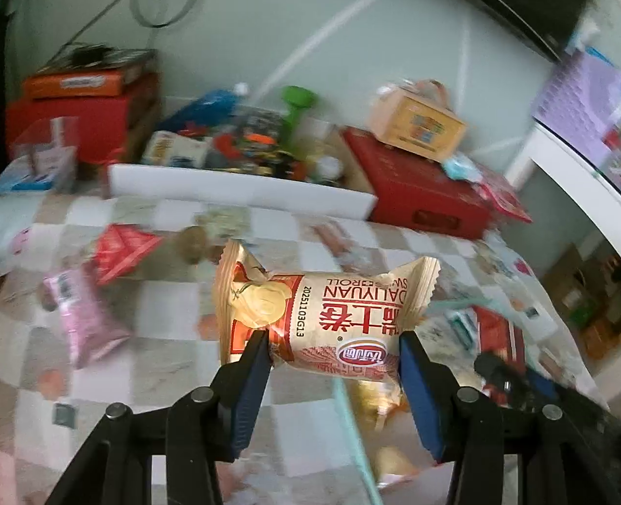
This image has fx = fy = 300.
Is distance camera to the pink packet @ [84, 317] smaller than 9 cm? No
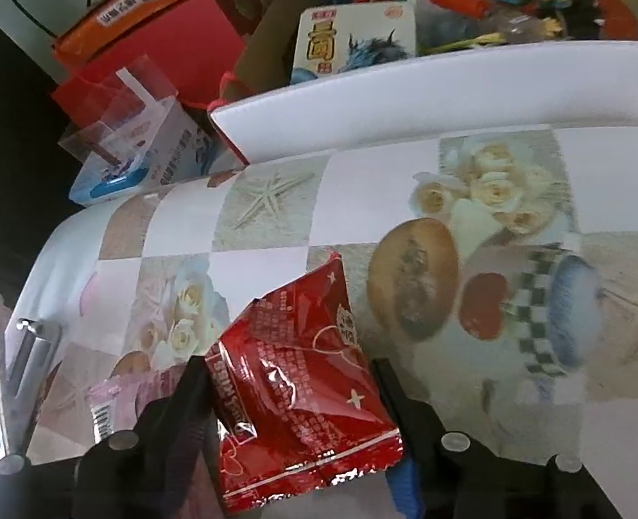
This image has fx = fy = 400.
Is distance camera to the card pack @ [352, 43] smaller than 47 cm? Yes
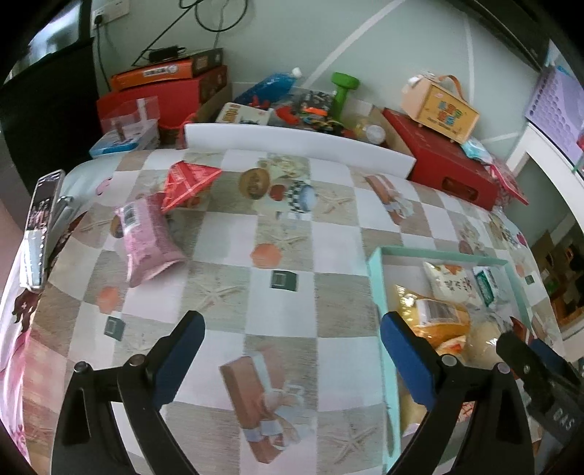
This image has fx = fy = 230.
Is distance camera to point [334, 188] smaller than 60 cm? Yes
